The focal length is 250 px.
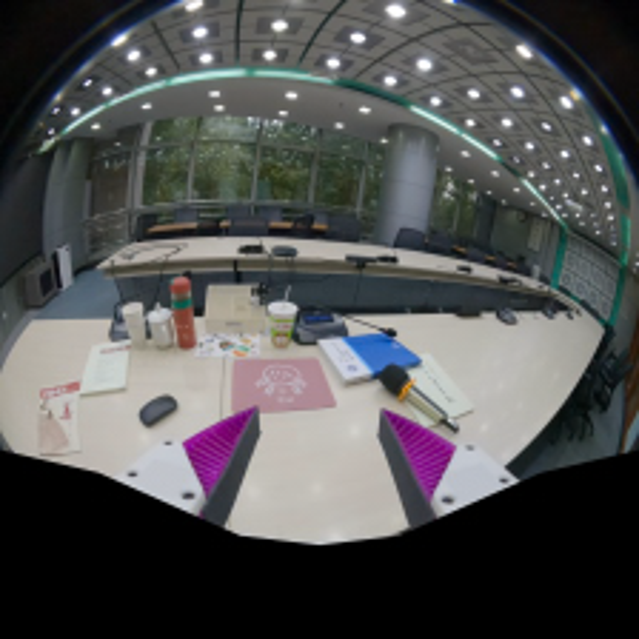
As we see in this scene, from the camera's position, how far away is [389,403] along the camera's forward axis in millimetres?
628

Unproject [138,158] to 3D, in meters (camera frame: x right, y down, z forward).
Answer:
(-3.858, -3.404, 3.261)

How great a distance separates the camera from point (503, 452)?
1.483ft

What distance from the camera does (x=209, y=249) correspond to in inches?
74.73

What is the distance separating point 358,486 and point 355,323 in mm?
699

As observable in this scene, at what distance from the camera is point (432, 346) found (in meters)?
0.927

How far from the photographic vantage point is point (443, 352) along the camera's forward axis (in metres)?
0.900

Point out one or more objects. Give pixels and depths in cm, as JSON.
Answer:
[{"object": "cup", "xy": [283, 323], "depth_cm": 75.1}, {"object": "pink mouse mat", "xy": [283, 380], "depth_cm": 66.1}, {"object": "dark grey mouse", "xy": [158, 409], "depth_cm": 45.9}, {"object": "pale table", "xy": [315, 457], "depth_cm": 45.8}, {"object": "red-capped bottle", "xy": [183, 312], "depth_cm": 66.5}]

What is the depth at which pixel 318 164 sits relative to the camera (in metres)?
4.928

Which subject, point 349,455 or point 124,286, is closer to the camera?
point 349,455

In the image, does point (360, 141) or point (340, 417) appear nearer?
point (340, 417)

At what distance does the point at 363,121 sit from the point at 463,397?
5.041 meters

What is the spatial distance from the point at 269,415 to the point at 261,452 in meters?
0.108

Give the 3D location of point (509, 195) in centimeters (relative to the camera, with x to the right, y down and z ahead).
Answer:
(620.7, -404.0, 553.5)

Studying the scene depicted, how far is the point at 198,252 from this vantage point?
1.796m

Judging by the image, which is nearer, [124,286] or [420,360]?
[420,360]

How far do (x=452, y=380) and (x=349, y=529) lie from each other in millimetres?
599

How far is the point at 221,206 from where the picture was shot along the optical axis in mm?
4598
